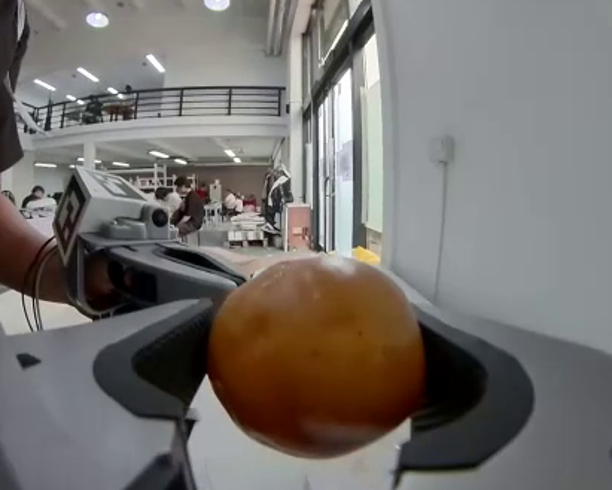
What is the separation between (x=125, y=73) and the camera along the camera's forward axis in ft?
10.871

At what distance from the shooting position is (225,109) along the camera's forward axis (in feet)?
13.582

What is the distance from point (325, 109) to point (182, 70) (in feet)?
12.100

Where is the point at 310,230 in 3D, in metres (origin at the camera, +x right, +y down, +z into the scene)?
(0.074, -0.241, 3.711)

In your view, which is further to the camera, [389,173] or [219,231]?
[219,231]

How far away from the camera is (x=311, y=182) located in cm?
356.4

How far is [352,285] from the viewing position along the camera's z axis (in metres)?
0.069

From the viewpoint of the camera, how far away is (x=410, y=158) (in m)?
0.845

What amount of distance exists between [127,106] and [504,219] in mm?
6459

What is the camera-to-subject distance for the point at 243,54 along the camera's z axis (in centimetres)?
368.9

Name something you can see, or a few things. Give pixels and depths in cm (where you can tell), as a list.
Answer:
- bun (316, 355): 6.3 cm
- small clear plate (359, 480)

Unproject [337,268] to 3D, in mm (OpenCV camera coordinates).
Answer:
(10, 8, 73)

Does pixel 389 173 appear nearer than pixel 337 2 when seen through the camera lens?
Yes

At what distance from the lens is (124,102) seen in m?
3.663

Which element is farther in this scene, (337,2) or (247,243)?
(247,243)

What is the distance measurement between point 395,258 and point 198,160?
17.258ft

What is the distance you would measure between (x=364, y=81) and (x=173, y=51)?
466.4 cm

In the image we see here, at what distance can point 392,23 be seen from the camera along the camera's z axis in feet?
2.330
